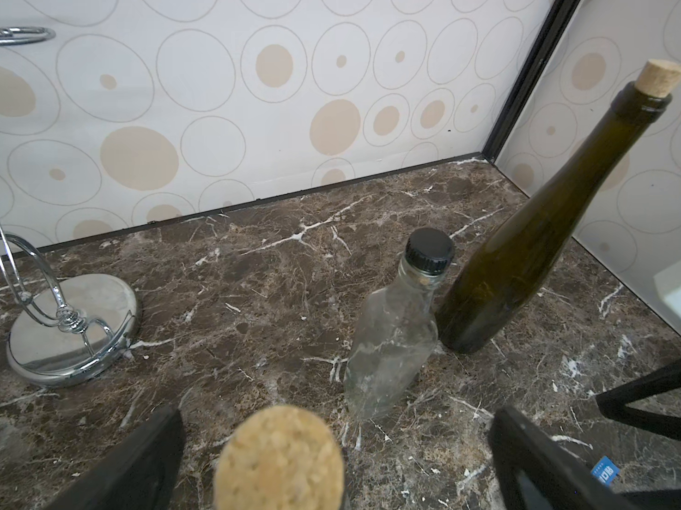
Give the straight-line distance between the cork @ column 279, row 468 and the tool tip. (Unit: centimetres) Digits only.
4.4

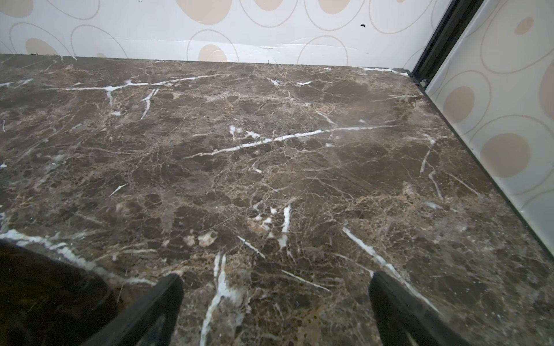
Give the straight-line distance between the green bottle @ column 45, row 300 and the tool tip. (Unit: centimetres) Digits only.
17.7

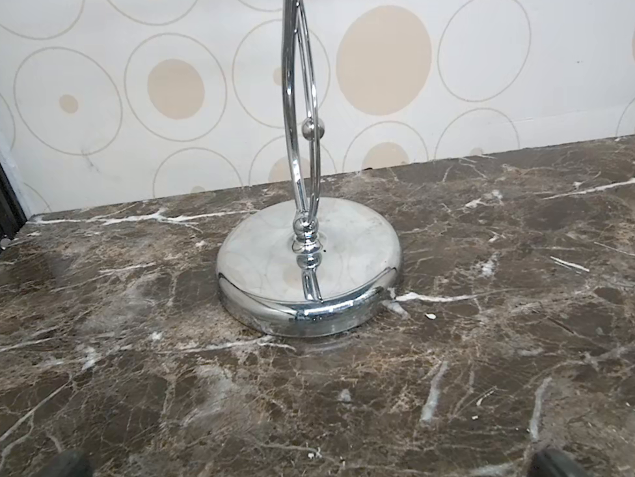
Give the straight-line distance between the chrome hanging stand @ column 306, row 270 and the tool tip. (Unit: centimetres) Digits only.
21.7

